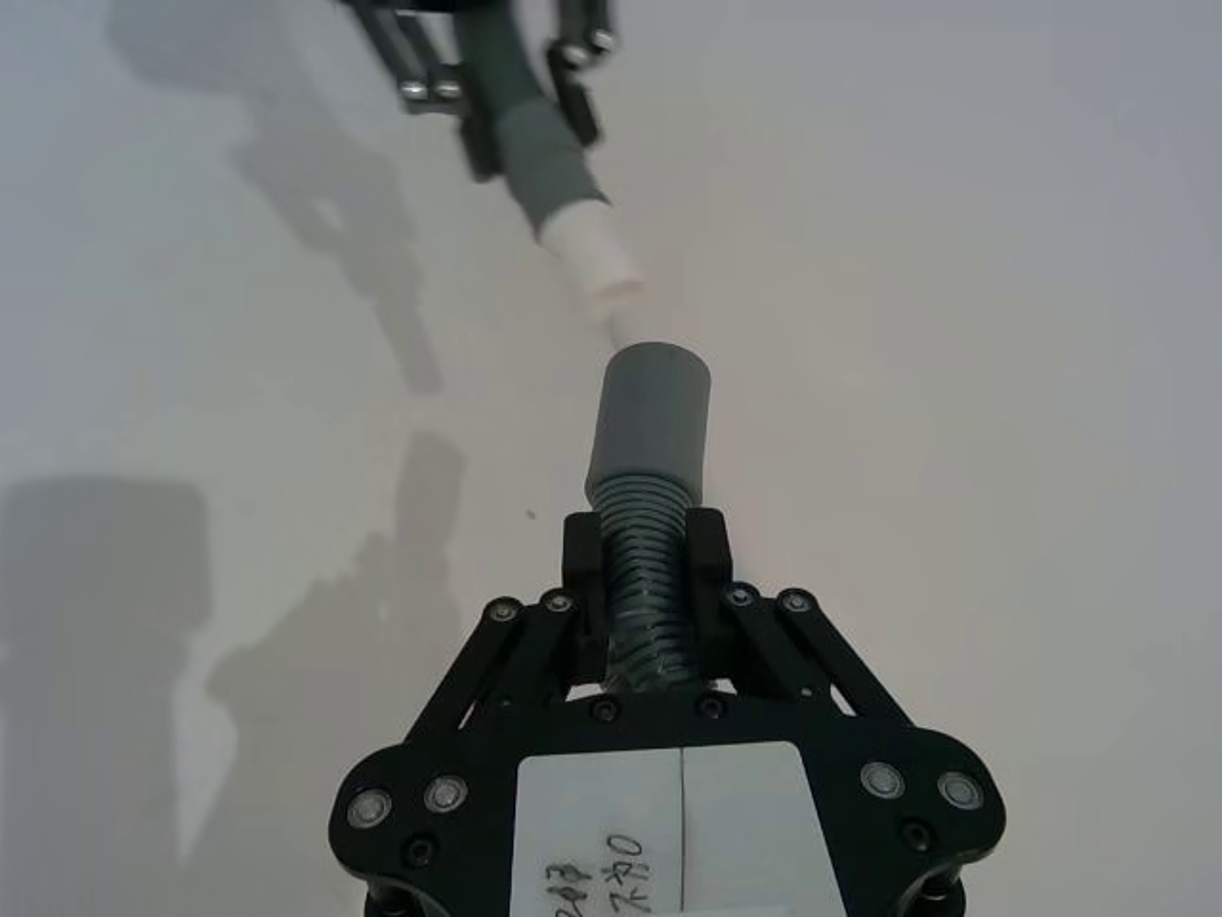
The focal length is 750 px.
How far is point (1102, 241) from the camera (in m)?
0.38
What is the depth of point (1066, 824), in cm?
37.8
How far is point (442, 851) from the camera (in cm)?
9.4
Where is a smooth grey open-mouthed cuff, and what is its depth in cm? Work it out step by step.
Location: (653, 423)
Opposite edges: (597, 418), (706, 426)
Size in the image = √((706 - 597)² + (426 - 418)²) = 109 px
Actual size ≈ 2.5 cm
Distance from the camera = focal length × actual size / size in the image = 750 × 2.5 / 109 = 17.2 cm
